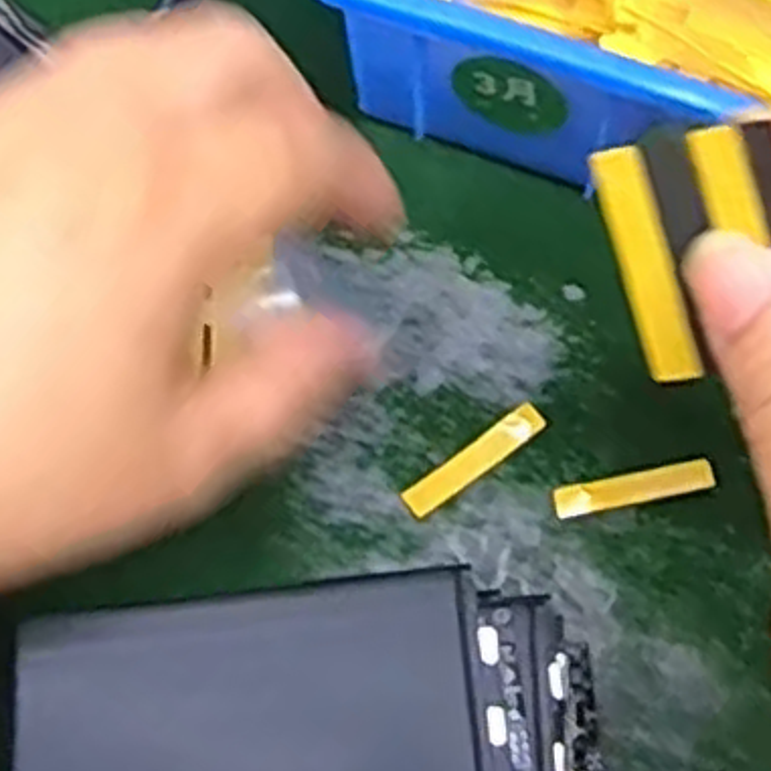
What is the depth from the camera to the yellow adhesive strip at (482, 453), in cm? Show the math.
Edges: (407, 509), (539, 411)
Actual size parallel to the image plane ~ 4.0 cm
Apparent size = sqrt((539 - 407)**2 + (509 - 411)**2) = 164 px
Focal length ~ 1200 px
Depth = focal length * actual size / apparent size = 1200 * 4.0 / 164 = 29.3 cm
